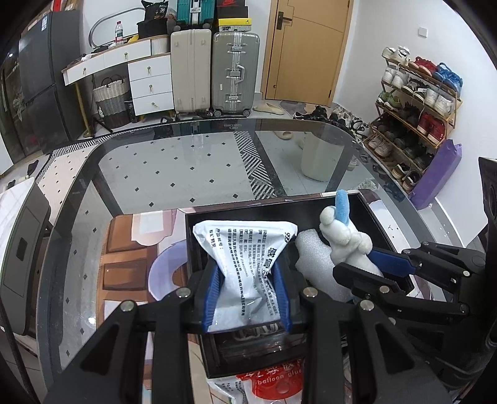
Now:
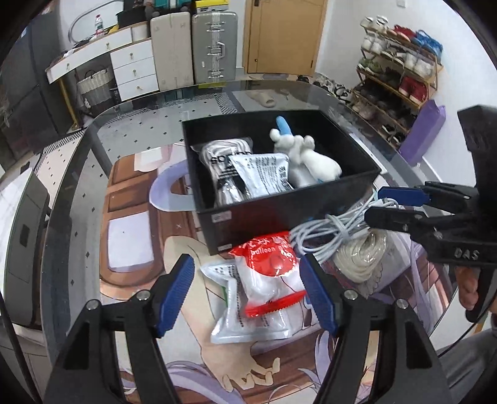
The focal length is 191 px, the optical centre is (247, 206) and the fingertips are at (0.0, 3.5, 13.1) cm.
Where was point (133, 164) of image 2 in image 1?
[130, 230]
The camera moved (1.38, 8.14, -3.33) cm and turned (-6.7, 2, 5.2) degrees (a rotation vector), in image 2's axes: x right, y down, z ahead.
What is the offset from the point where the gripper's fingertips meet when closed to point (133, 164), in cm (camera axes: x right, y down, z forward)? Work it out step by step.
In image 1: (130, 230)
Lens distortion: too large to triangulate
Estimated depth ≈ 24.0 cm
Right of the camera ≈ -16.8 cm
Down from the camera ≈ -6.2 cm
Offset = (right, down, depth) - fingertips = (-16.8, -6.2, 24.0) - (0.0, 3.5, 13.1) = (-16.8, -9.7, 10.9) cm
Would closing now pinch that exact spot? no
